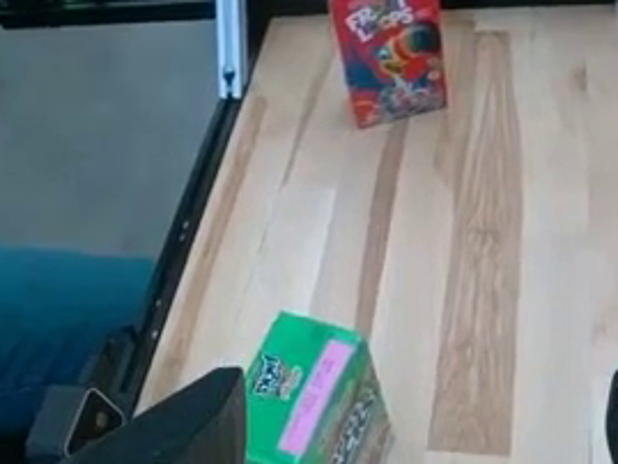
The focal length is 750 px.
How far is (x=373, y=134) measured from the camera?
59.5 centimetres

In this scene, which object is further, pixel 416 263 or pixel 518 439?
pixel 416 263

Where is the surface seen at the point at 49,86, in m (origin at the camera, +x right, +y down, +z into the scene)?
(-0.741, -0.415, 2.212)

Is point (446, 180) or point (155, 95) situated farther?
point (155, 95)

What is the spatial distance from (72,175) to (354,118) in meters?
1.492

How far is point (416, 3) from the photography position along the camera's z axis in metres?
0.518

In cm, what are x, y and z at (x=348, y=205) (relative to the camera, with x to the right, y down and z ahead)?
(3.0, -1.9, 55.3)

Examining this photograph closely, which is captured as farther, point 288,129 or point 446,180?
point 288,129

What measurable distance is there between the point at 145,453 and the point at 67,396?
381 mm

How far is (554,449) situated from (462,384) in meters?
0.066

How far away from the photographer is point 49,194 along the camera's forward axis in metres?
1.919

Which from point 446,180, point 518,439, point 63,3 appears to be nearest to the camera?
point 518,439

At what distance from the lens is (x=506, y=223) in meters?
0.511

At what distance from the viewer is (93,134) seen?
202.6cm

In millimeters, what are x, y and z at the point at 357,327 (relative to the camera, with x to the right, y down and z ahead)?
(32, 63, 483)

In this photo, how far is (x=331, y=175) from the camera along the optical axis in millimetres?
575

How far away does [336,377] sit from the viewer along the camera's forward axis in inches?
12.75

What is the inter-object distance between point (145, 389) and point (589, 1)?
0.487 metres

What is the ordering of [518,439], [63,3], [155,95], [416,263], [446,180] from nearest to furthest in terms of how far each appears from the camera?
1. [518,439]
2. [416,263]
3. [446,180]
4. [63,3]
5. [155,95]

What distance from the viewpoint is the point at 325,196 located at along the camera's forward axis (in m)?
0.564

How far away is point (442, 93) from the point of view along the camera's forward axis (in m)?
0.583

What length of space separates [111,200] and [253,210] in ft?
4.449

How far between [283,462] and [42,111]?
6.628ft
